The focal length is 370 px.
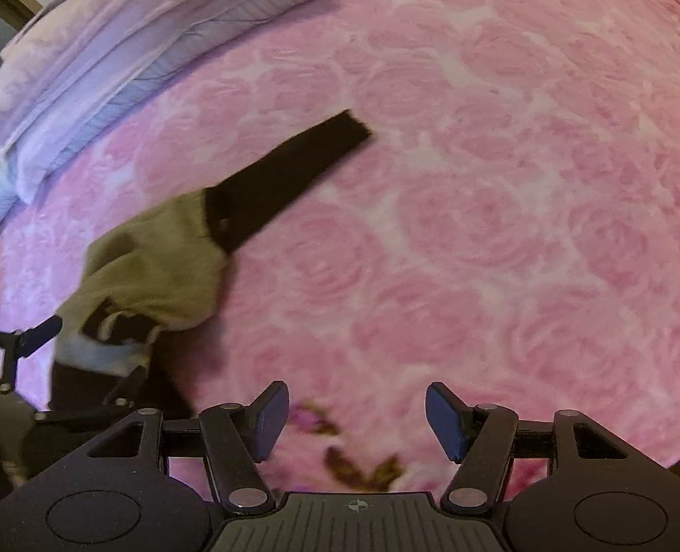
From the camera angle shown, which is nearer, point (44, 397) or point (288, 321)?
point (288, 321)

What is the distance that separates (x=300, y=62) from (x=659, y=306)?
1.786 ft

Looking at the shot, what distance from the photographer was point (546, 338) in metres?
0.289

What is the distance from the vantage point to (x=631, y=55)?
0.338 metres

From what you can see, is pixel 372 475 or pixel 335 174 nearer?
pixel 372 475

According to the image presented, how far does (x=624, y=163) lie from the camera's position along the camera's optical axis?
30.5cm

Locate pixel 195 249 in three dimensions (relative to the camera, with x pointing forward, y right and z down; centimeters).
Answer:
(38.9, -15.8, -3.0)

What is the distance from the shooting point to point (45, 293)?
54.3cm

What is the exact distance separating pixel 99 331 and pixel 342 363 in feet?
0.765

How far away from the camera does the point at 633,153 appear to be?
304 mm

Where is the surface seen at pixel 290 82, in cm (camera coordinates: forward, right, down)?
(47.9, -7.2, -27.5)

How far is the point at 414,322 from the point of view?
331 millimetres

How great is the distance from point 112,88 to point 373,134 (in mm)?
499

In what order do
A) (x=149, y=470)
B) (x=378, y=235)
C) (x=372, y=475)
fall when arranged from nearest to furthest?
1. (x=149, y=470)
2. (x=372, y=475)
3. (x=378, y=235)

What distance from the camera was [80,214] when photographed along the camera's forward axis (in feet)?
1.835

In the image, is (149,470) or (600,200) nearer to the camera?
(149,470)

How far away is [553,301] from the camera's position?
29.6cm

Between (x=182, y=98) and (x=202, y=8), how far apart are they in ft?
0.540

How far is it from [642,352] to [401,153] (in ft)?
1.045

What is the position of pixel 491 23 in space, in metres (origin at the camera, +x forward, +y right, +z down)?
(0.411, 0.209, -0.364)

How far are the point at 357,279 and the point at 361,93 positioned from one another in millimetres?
248

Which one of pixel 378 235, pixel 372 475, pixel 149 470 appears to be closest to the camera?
pixel 149 470

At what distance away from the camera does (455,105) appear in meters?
0.391
